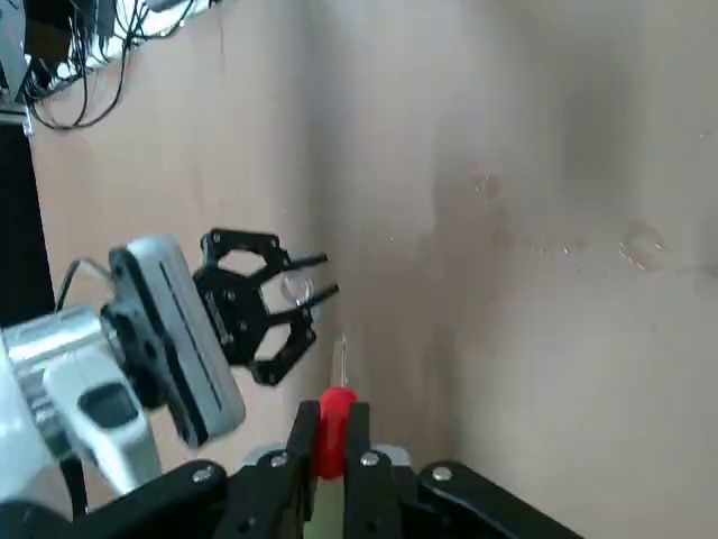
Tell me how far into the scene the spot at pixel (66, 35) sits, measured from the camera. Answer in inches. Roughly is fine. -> About 33 in.
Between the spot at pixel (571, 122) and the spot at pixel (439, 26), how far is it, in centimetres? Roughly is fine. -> About 17 cm.
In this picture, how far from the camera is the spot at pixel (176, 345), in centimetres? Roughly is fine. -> About 22 cm.
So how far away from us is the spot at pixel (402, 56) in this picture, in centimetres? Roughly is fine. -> About 46 cm.
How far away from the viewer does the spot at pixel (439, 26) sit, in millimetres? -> About 428 mm.
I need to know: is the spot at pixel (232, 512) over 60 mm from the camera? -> Yes.
